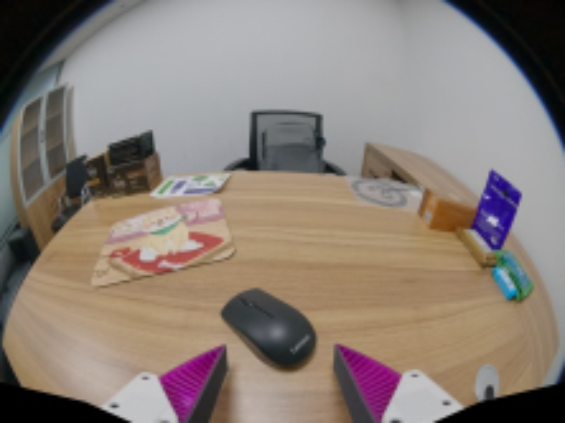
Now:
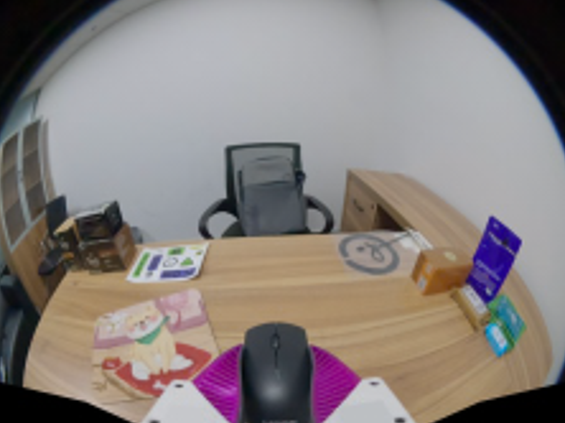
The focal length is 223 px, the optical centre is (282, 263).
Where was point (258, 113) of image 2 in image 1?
[283, 86]
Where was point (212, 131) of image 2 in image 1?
[238, 99]
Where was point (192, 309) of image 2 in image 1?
[210, 210]
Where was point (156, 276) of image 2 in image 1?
[179, 193]
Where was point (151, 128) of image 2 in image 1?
[179, 94]
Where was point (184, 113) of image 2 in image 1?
[212, 82]
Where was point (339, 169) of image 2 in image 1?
[359, 145]
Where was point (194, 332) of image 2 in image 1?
[210, 224]
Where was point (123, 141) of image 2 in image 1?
[150, 105]
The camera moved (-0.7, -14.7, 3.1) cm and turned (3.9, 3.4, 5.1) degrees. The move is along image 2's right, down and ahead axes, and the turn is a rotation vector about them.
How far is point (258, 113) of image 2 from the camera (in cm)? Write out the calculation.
In image 1: (283, 86)
Lens distortion: too large to triangulate
Depth: about 126.3 cm
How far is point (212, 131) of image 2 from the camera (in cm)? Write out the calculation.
In image 1: (238, 99)
Lens distortion: too large to triangulate
Depth: about 130.4 cm
